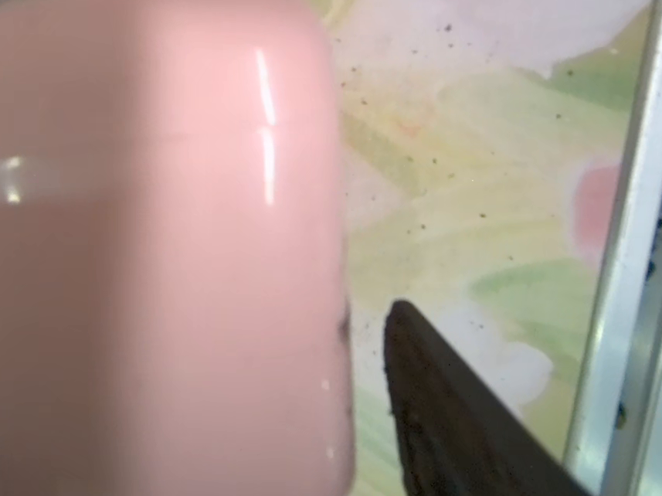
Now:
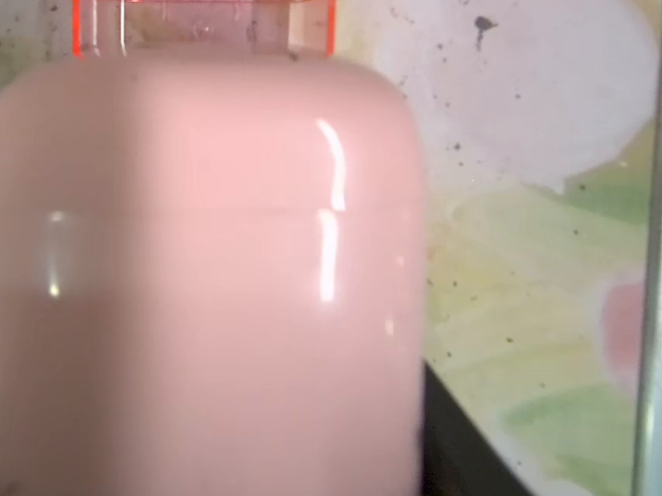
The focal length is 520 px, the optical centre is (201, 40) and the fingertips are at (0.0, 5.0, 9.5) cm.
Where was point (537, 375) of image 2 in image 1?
[506, 248]
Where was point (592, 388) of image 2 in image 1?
[558, 262]
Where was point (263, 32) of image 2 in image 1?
out of view
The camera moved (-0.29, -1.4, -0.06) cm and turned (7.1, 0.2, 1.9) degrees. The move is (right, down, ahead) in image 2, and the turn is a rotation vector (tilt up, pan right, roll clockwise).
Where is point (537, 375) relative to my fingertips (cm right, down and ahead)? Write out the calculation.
Same point in image 1: (506, 248)
Lens distortion: small, but non-square pixels can throw off triangulation
Estimated depth ≈ 13.3 cm
Right of the camera ≈ 8.6 cm
Down from the camera ≈ 8.0 cm
Offset = (right, down, depth) - fingertips = (8.6, 8.0, 13.3) - (0.0, 5.0, 9.5) = (8.6, 3.0, 3.8) cm
Between the fingers? no
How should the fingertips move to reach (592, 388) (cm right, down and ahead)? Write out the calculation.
Same point in image 1: (558, 262)
Lens distortion: small, but non-square pixels can throw off triangulation
Estimated depth ≈ 13.2 cm
Right of the camera ≈ 10.0 cm
Down from the camera ≈ 8.3 cm
Offset = (right, down, depth) - fingertips = (10.0, 8.3, 13.2) - (0.0, 5.0, 9.5) = (10.0, 3.3, 3.7) cm
Between the fingers? no
